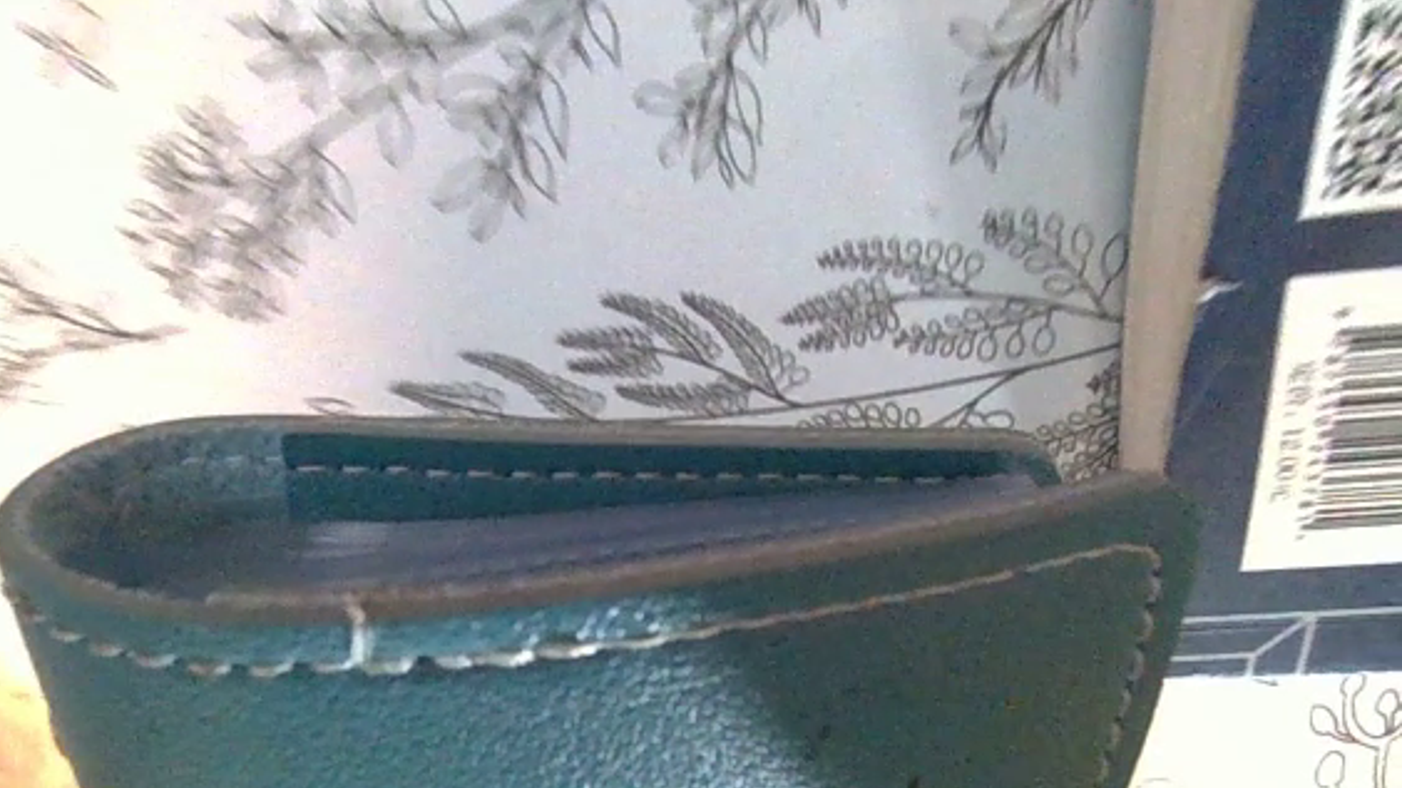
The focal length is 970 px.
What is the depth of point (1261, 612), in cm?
11.0
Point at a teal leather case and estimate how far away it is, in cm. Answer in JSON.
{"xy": [607, 761], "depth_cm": 5.2}
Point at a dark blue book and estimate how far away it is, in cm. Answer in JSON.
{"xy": [1303, 217], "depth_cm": 9.2}
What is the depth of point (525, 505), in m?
0.078
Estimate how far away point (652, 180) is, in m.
0.111
